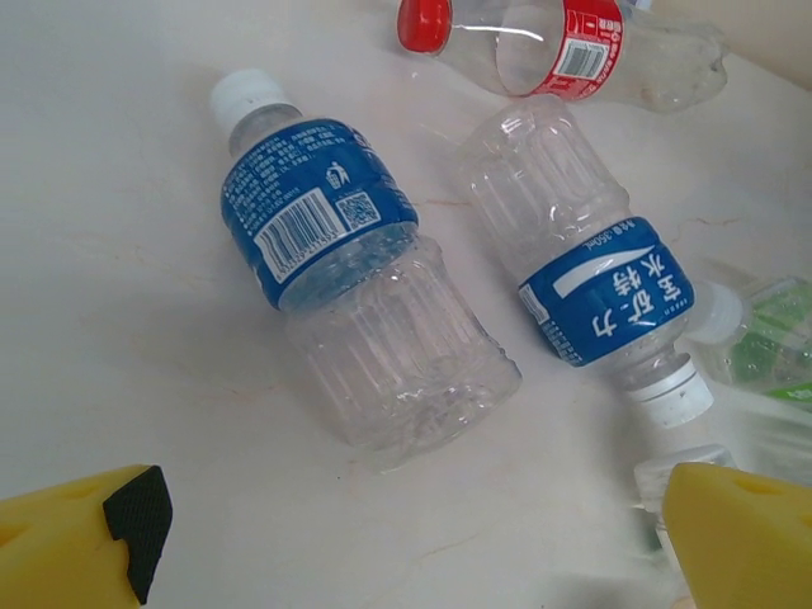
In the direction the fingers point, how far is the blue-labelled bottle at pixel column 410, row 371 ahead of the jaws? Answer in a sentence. Projected onto the approach axis, the distance from the fingertips to the blue-labelled bottle at pixel column 410, row 371 comes to 6.2 cm.
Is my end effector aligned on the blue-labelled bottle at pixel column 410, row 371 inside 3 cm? yes
